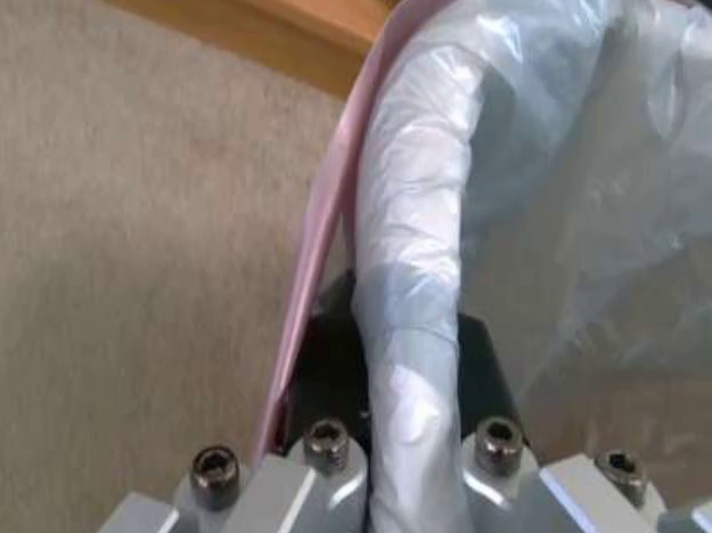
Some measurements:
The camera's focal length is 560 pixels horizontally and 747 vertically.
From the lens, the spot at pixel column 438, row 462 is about 9 centimeters away.
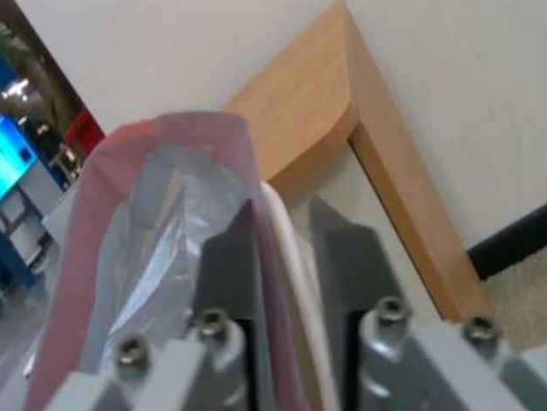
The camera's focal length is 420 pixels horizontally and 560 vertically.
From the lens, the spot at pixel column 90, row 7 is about 65 centimeters away.
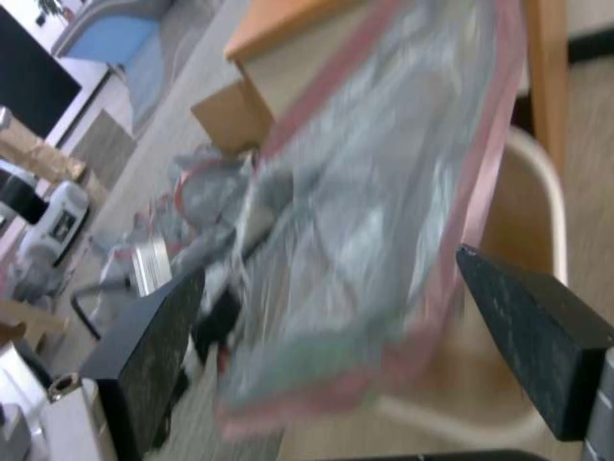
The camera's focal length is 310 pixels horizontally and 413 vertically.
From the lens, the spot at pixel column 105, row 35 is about 454 centimeters away.
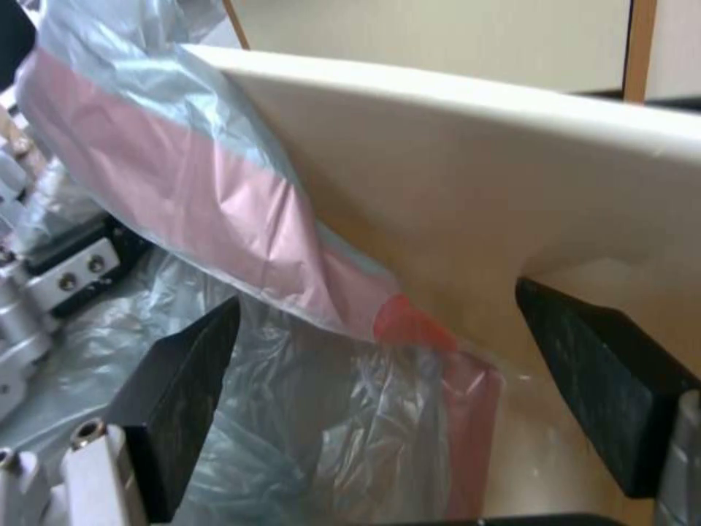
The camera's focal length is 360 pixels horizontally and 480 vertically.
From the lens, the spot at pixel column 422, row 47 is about 34 centimeters away.
